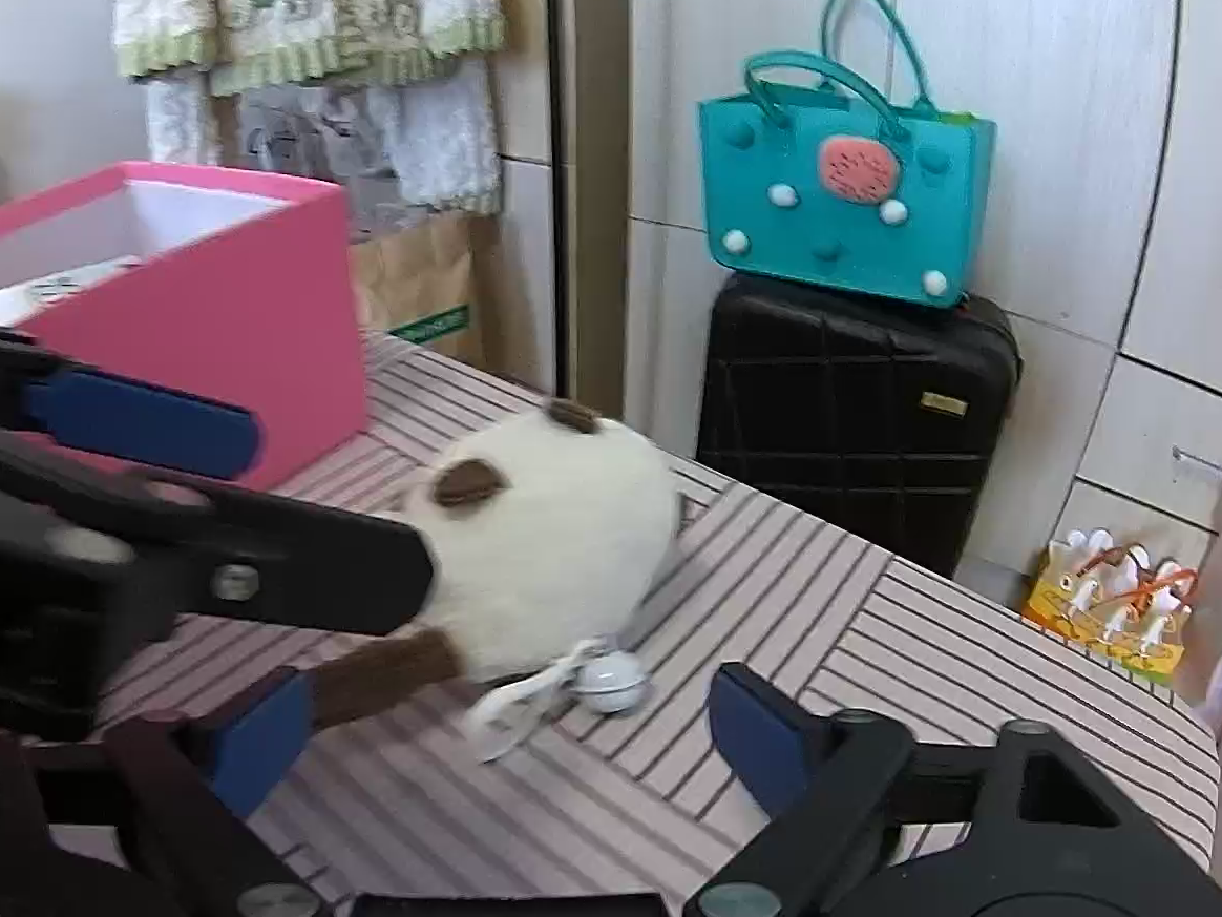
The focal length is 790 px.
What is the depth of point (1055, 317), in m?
0.736
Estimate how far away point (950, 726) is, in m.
0.195
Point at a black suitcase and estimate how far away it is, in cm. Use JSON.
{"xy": [864, 412], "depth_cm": 73.6}
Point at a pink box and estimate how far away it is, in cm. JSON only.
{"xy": [240, 297], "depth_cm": 25.3}
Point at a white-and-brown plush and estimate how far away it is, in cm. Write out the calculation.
Pixel: (549, 516)
Endpoints: (439, 457), (526, 674)
Size in the image = √((526 - 439)² + (674 - 457)²) = 234 px
True size ≈ 6.1 cm
Distance from the camera = focal length × true size / size in the image = 790 × 6.1 / 234 = 20.6 cm
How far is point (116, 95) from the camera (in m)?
1.223
